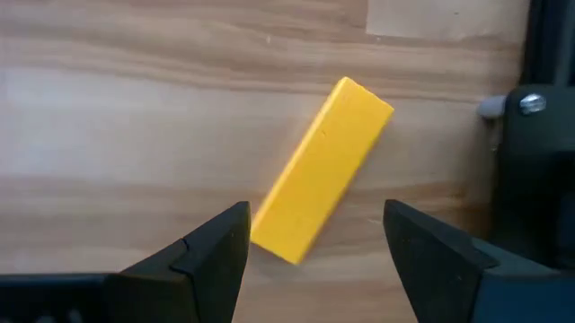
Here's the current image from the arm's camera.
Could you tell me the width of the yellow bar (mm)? 31 millimetres
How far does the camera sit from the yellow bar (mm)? 138 millimetres
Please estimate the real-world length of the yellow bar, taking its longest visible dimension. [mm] 90 millimetres
